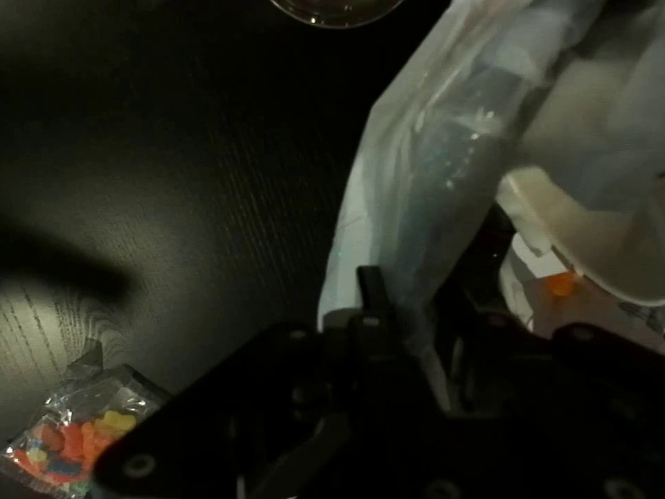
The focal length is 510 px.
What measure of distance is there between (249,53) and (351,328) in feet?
0.963

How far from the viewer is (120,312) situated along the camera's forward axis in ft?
1.369

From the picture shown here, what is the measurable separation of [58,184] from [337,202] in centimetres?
21.3

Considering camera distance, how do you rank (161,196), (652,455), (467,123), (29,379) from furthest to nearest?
(29,379), (161,196), (467,123), (652,455)

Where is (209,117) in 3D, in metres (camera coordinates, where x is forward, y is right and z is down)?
(0.374, -0.091, -0.098)

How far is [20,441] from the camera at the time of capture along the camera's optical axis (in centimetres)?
43.9

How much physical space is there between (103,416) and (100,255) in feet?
0.501

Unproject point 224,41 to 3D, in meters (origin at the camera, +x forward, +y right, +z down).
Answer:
(0.358, -0.077, -0.148)

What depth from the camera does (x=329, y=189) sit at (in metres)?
0.407

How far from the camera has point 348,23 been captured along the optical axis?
339 mm

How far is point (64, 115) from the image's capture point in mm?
358

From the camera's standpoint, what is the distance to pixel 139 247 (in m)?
0.400

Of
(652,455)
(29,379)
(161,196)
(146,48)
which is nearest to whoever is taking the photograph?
(652,455)

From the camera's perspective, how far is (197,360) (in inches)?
17.49

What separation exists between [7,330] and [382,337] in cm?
40.1

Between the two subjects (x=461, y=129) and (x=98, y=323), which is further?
(x=98, y=323)

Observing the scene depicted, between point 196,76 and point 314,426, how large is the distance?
0.305m

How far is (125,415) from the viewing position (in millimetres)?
447

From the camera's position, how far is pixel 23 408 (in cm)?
43.4

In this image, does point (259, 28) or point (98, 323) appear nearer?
point (259, 28)

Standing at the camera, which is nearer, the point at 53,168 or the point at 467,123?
the point at 467,123

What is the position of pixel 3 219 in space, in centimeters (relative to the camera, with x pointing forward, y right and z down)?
(37.6, -25.0, -2.3)

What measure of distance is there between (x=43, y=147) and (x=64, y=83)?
0.049m
